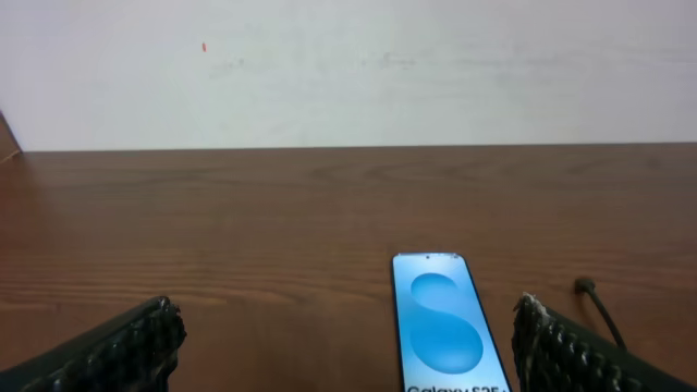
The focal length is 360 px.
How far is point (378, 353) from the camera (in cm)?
27.7
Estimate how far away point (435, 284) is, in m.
0.326
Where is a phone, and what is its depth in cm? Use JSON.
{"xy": [449, 354], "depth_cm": 27.1}
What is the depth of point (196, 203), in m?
0.470
